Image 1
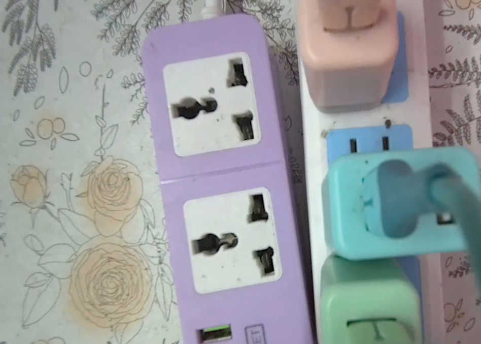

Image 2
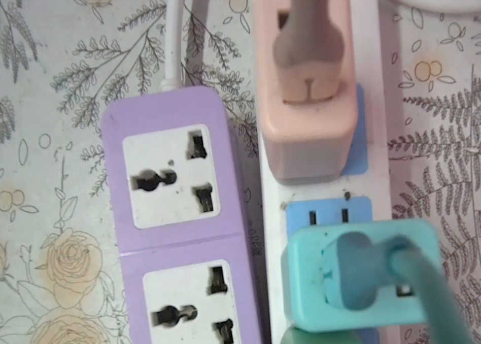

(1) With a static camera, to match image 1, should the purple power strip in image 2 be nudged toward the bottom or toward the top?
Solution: toward the top
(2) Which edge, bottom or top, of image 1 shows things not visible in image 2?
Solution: bottom
